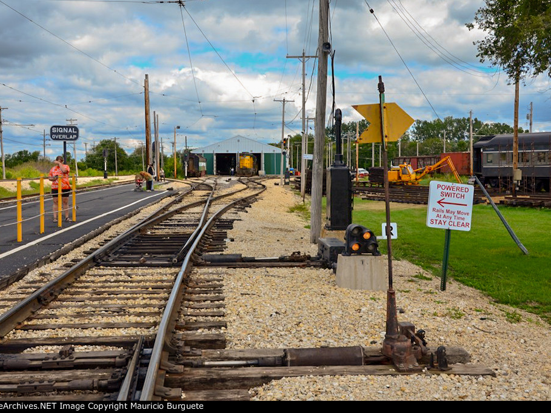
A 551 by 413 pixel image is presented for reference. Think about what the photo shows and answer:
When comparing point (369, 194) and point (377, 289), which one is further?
point (369, 194)

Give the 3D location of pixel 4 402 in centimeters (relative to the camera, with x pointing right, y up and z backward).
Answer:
(-196, -142, -381)

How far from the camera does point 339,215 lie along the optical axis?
35.9 feet

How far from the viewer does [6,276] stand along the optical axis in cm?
787

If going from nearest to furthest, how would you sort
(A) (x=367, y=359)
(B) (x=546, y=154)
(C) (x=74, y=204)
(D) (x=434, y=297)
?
(A) (x=367, y=359) < (D) (x=434, y=297) < (C) (x=74, y=204) < (B) (x=546, y=154)

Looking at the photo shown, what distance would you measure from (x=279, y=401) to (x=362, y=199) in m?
28.6

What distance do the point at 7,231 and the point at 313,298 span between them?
31.9ft

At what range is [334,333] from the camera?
5.58 metres

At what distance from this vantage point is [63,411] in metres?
3.59

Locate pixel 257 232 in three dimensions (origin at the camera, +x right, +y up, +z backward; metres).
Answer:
(-0.47, -0.69, -14.27)

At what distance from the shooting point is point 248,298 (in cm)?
690

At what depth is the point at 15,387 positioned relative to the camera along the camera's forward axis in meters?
4.02

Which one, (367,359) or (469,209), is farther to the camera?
(469,209)

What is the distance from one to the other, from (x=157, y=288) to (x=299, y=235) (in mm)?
7604

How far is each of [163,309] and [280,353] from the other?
196 cm

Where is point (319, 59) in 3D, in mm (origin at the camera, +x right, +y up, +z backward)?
(1016, 3438, -12403)

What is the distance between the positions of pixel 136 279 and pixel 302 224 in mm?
11010

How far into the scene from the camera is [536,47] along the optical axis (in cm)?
1023

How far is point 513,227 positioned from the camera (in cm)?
1713

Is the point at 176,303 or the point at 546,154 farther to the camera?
the point at 546,154

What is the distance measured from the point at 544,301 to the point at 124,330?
19.8ft

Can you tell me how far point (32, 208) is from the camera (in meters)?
19.4

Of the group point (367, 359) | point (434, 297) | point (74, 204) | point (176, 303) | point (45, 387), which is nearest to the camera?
point (45, 387)
